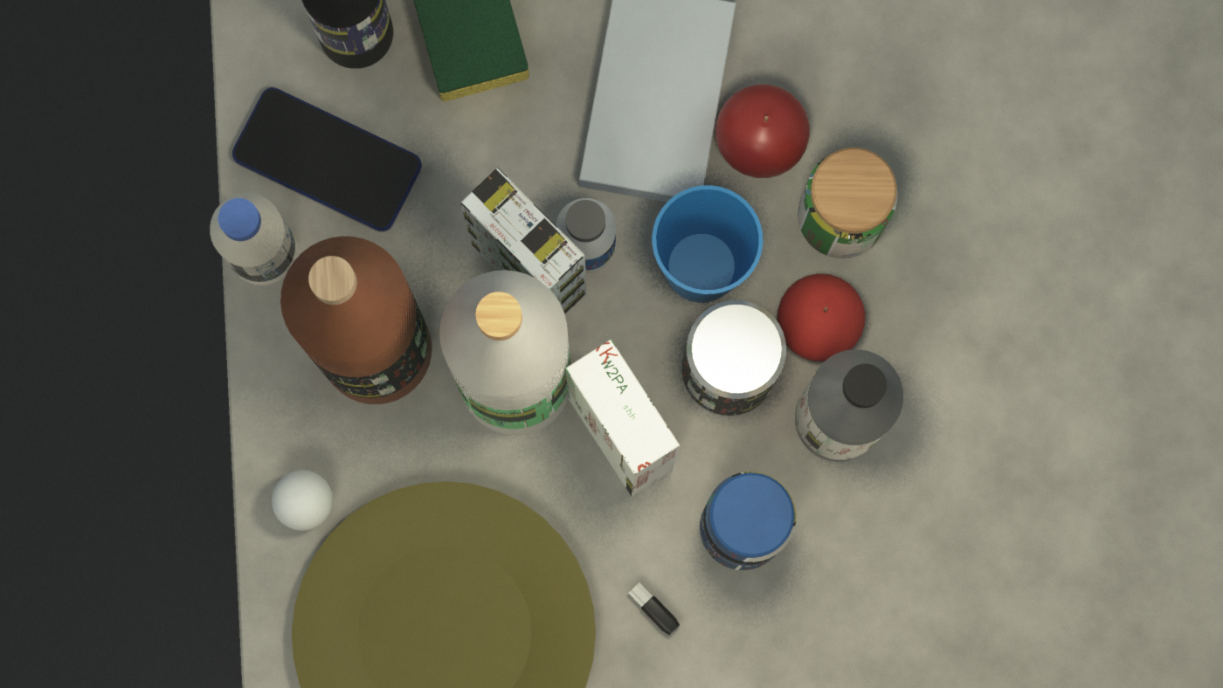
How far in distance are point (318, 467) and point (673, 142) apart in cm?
37.6

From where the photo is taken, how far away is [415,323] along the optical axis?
1713 mm

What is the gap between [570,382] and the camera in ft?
5.710

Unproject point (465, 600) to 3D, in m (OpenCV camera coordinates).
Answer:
(-0.113, 0.198, 1.840)

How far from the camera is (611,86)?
187.8 cm

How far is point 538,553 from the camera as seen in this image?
183.8 cm

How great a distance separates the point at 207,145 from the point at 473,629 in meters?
1.088

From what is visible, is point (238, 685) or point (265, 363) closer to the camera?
point (265, 363)

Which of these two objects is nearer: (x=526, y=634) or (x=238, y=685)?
(x=526, y=634)

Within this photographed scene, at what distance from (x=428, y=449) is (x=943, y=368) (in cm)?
40.9

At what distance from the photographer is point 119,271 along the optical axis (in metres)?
2.736

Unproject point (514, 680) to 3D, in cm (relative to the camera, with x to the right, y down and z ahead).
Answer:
(-7.4, 25.8, 183.1)

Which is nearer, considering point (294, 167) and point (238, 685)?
point (294, 167)

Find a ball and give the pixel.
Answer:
[302, 499]

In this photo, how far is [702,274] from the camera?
1.879 meters

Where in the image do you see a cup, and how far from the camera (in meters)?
[707, 242], 1.883 meters

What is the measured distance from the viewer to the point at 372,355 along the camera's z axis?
164.2 cm

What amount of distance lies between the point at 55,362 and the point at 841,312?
1.213m

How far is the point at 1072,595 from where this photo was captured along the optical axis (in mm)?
1846
